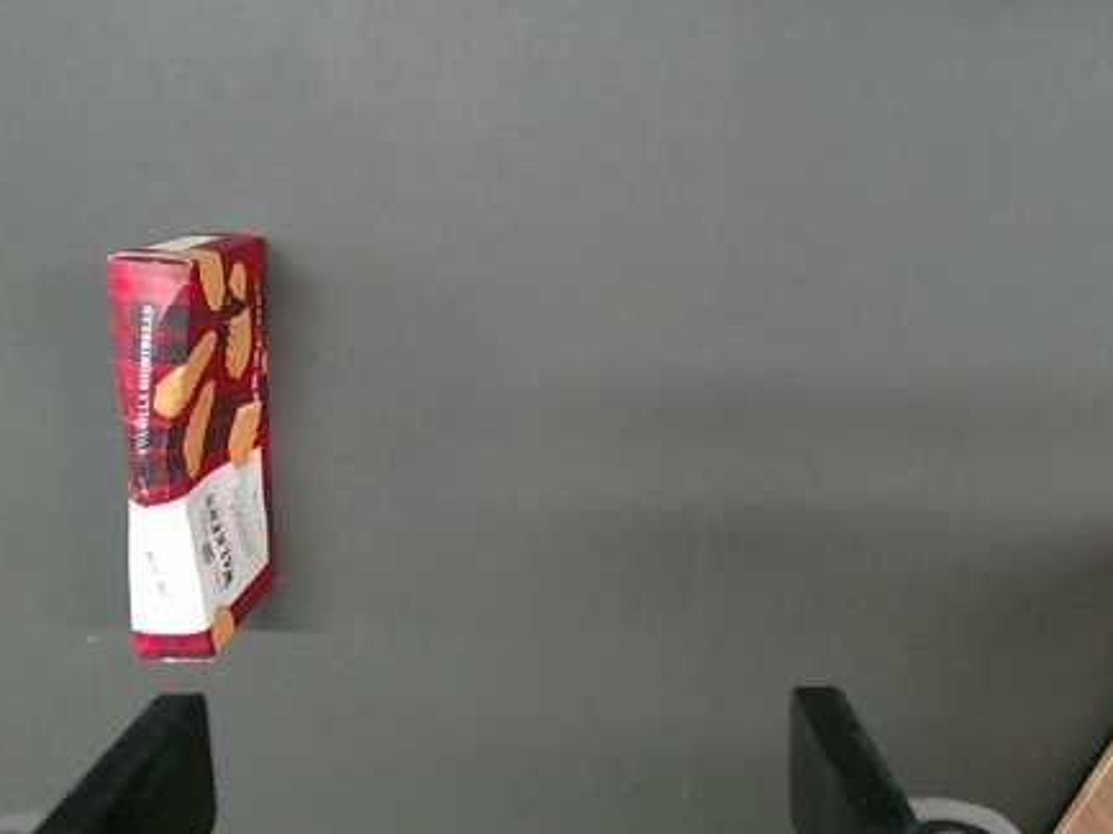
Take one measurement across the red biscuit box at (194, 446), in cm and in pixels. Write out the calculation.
Actual size ~ 7.2 cm
Opposite edges: (129, 449), (268, 444)
Apparent size = sqrt((268 - 129)**2 + (449 - 444)**2) = 139 px
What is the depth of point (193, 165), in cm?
52.0
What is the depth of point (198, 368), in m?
0.462
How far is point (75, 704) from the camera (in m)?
0.591
